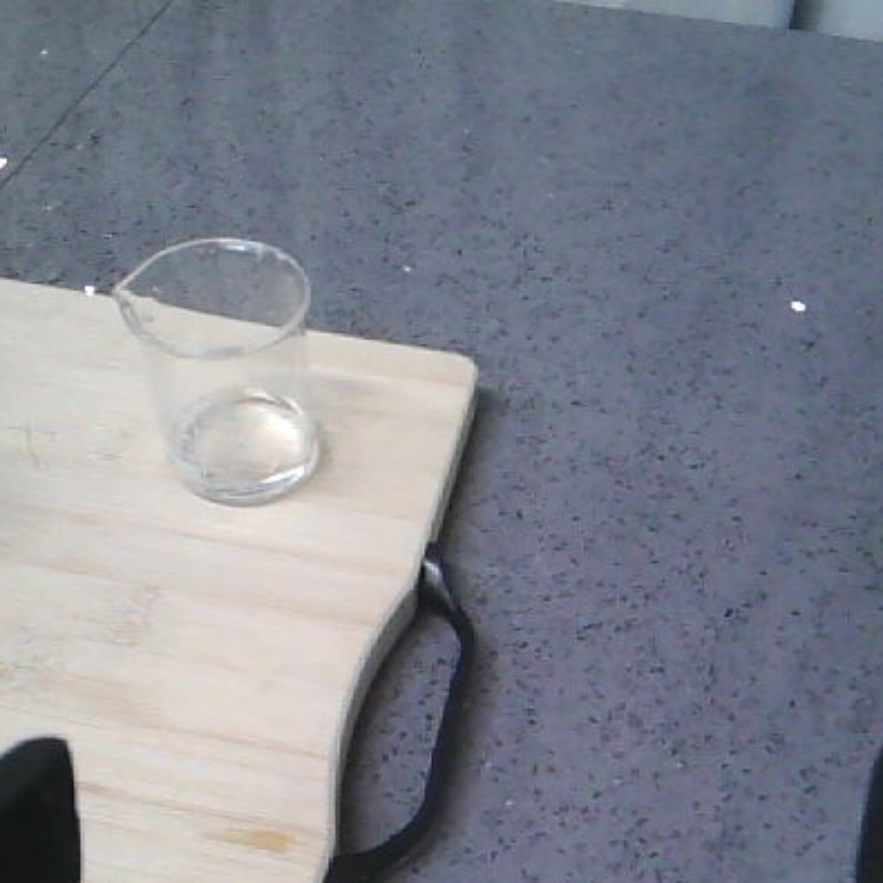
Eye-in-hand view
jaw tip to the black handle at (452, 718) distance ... 0.164 m
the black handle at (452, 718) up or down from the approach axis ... down
